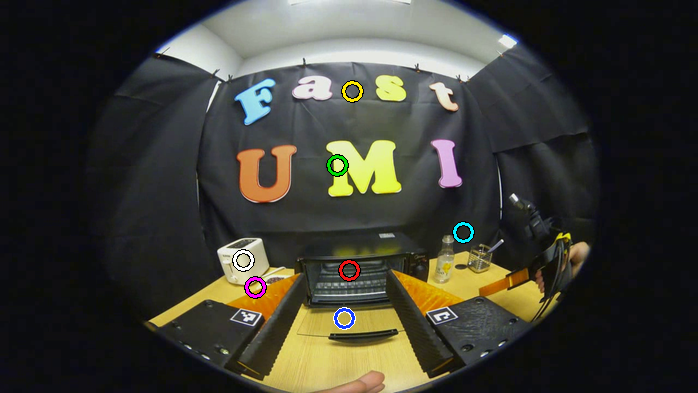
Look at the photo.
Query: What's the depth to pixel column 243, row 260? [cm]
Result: 46.5 cm
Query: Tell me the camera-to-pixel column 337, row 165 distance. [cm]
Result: 75.2 cm
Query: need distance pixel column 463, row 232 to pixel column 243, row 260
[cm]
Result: 99.5 cm
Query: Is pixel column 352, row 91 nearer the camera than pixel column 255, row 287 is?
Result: no
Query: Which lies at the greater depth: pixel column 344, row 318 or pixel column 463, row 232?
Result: pixel column 463, row 232
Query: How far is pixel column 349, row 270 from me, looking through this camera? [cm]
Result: 55.5 cm
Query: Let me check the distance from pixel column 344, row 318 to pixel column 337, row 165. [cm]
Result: 65.3 cm
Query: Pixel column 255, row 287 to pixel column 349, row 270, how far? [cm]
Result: 34.2 cm
